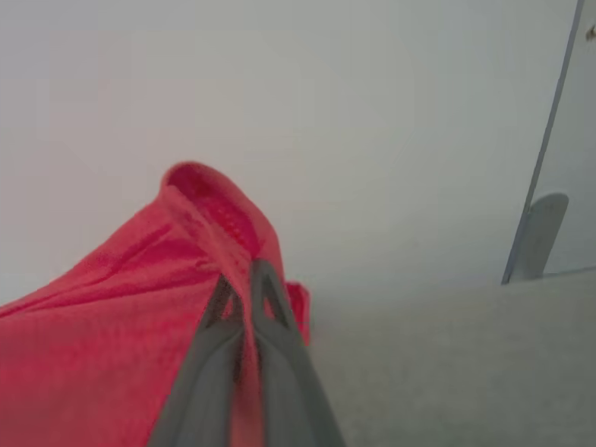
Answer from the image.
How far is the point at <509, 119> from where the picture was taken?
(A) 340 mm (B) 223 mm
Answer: A
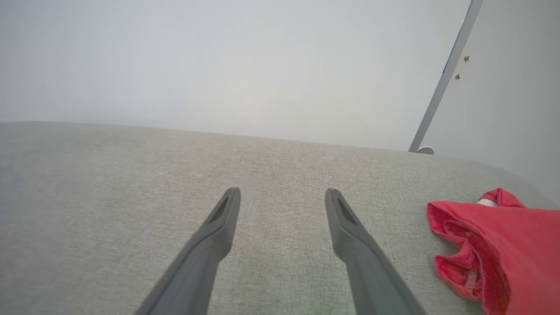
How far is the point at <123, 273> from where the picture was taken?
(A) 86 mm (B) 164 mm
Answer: B
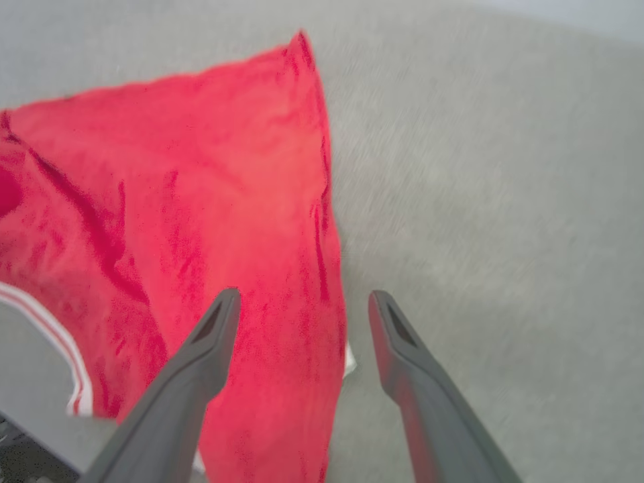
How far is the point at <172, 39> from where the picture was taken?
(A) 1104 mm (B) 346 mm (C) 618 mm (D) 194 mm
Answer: B
